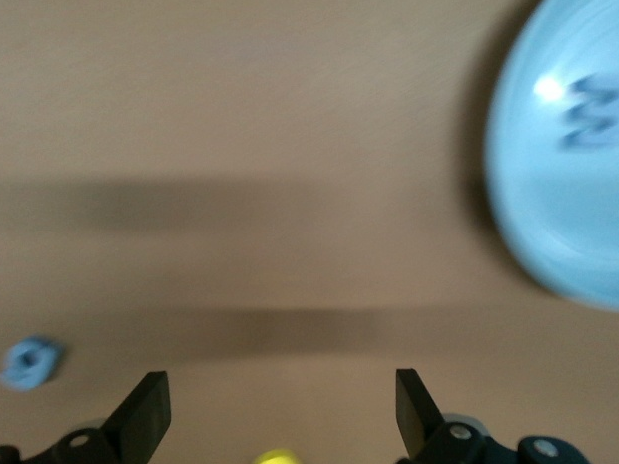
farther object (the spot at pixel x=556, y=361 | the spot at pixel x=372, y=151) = The spot at pixel x=556, y=361.
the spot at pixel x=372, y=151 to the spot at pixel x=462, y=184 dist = 0.05 metres.
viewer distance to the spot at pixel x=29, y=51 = 0.19 metres.
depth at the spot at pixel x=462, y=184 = 0.22 metres.
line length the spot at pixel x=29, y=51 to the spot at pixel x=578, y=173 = 0.30 metres.
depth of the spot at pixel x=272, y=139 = 0.21 metres.
